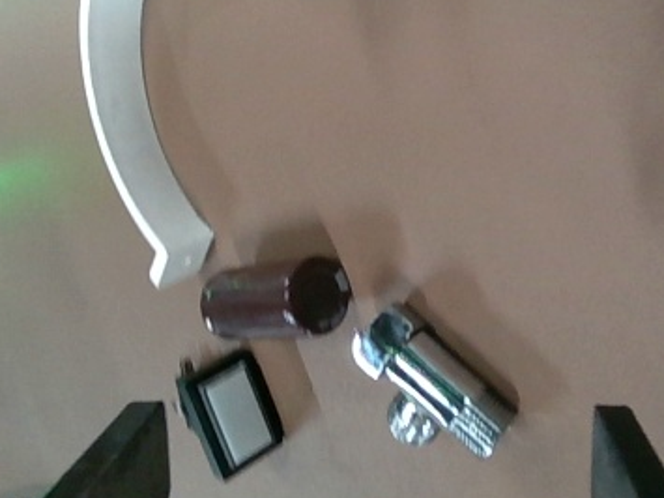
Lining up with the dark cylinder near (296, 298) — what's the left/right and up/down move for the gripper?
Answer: Left 3.6 centimeters, then up 0.8 centimeters
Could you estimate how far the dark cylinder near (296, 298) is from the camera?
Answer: 26.1 centimeters
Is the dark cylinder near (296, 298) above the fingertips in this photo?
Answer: Yes
